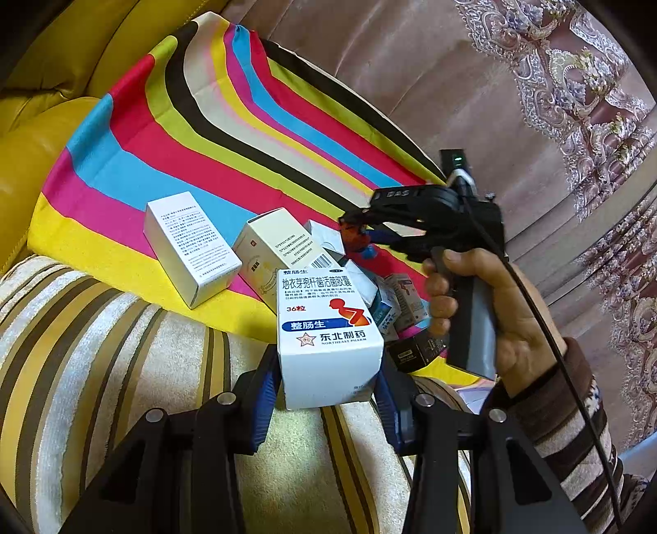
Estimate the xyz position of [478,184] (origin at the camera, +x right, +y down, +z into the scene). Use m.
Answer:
(0.494, -0.319, 0.654)

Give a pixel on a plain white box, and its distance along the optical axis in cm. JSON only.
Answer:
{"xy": [191, 249], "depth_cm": 15.7}

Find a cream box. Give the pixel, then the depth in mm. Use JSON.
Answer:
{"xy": [275, 247], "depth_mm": 187}

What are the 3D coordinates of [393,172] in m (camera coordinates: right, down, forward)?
(0.193, -0.310, 0.639)

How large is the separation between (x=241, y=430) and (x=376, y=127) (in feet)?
2.290

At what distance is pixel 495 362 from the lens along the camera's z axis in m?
0.145

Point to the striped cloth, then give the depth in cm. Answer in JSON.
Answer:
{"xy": [173, 136], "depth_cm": 23.6}

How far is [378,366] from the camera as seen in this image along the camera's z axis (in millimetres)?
99

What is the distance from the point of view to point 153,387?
0.082 meters

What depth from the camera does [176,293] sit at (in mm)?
169

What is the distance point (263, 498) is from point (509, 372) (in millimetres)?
173

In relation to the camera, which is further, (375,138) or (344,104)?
(375,138)

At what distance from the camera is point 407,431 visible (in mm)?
65

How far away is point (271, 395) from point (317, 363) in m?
0.022

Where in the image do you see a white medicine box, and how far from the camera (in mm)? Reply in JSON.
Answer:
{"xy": [329, 337], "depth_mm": 98}

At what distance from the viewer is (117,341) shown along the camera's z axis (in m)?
0.086

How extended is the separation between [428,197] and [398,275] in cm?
14.1

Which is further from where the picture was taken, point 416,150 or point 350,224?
point 416,150

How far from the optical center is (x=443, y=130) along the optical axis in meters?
0.570

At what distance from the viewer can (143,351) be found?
93mm
